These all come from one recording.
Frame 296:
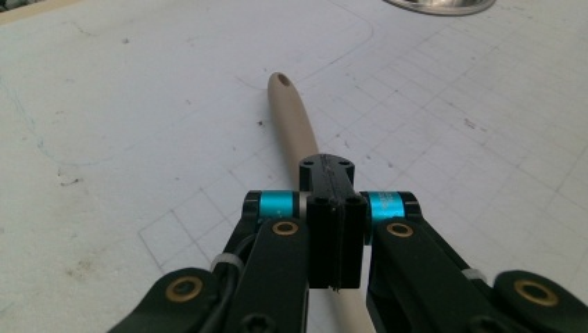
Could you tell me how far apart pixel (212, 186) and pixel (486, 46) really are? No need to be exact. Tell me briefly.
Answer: The 3D distance between pixel (212, 186) and pixel (486, 46) comes to 27cm.
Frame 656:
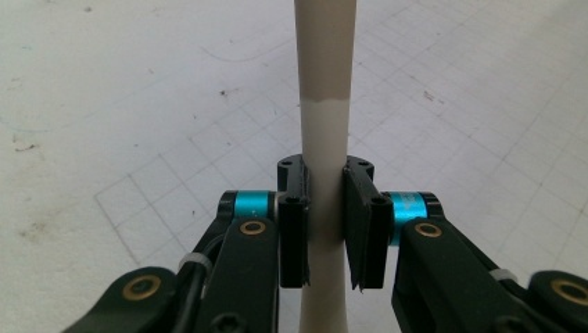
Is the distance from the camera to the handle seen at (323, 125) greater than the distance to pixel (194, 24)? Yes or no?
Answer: No.
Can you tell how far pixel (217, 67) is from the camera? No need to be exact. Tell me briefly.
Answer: The estimated depth of pixel (217, 67) from the camera is 22cm.
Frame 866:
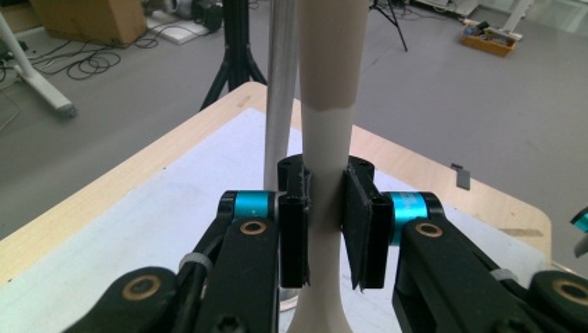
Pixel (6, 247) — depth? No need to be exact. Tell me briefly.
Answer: The estimated depth of pixel (6, 247) from the camera is 34cm.
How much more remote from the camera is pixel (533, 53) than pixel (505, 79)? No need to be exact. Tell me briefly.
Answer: Measured from the camera, pixel (533, 53) sits behind pixel (505, 79) by 42cm.
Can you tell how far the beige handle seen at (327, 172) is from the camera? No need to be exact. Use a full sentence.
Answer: The camera is separated from the beige handle seen at (327, 172) by 9cm.
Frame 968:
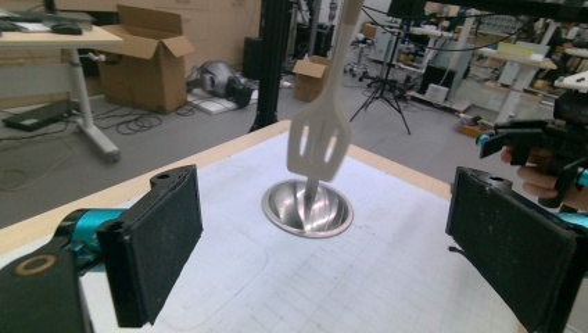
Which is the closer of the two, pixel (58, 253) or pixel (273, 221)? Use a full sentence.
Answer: Checking pixel (58, 253) against pixel (273, 221), the one with less depth is pixel (58, 253).
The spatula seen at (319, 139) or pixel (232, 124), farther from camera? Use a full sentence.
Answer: Given the spatula seen at (319, 139) and pixel (232, 124), the farther one from the lens is pixel (232, 124).
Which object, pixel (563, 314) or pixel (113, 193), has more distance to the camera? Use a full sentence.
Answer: Seen from the camera, of pixel (563, 314) and pixel (113, 193) the further one is pixel (113, 193).
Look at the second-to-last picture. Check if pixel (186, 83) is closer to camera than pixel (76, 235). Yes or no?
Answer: No.
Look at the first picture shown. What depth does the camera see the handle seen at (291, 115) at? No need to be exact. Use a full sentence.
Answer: The distance between the lens and the handle seen at (291, 115) is 19cm.
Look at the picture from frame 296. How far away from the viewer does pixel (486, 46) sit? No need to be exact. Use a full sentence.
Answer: Relative to the camera, pixel (486, 46) sits at a depth of 27cm.
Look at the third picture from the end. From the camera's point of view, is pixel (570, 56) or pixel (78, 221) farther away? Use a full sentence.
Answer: Ranking pixel (78, 221) and pixel (570, 56) by depth, the farther comes out as pixel (570, 56).
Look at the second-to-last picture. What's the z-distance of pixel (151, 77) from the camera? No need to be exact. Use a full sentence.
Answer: Seen from the camera, pixel (151, 77) lies at a depth of 171cm.
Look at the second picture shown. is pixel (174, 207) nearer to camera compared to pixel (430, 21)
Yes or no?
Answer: Yes.
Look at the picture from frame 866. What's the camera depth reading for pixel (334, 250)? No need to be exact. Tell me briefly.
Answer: In camera coordinates, pixel (334, 250) has a depth of 11cm.
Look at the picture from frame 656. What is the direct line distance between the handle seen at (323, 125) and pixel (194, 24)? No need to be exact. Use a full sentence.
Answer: The segment joining the handle seen at (323, 125) and pixel (194, 24) has a length of 21cm.
